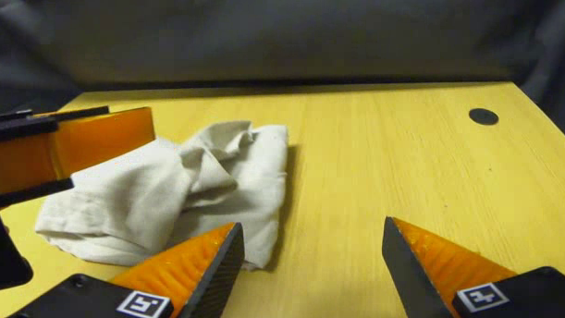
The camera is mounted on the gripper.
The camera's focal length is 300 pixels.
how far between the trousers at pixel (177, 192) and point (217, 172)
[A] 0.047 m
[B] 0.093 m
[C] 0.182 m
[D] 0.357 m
[A]
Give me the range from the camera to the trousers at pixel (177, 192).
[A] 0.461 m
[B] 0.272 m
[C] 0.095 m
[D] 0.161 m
[B]
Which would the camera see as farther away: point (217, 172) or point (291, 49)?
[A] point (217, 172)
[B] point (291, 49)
[B]
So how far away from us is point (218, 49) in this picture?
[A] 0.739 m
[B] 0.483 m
[B]
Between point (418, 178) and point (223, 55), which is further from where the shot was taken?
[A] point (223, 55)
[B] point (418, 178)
[A]
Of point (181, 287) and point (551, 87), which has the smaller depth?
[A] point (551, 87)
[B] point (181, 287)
[B]
